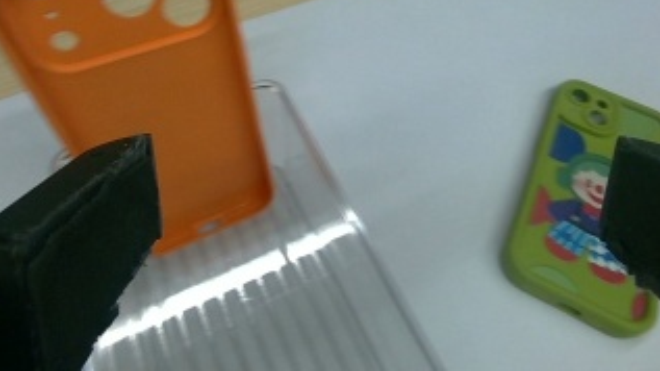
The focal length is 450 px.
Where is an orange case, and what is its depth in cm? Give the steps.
Pixel: (130, 73)
Opposite edges: (41, 105), (247, 64)
Span in pixels = sqrt((247 - 41)^2 + (105 - 64)^2) = 210 px
Physical span ≈ 7.5 cm
Distance from the camera = focal length * physical span / span in pixels = 450 * 7.5 / 210 = 16.1 cm
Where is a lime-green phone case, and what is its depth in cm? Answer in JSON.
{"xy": [561, 265], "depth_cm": 23.1}
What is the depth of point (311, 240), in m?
0.243
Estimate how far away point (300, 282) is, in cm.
23.0
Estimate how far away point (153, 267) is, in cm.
23.0
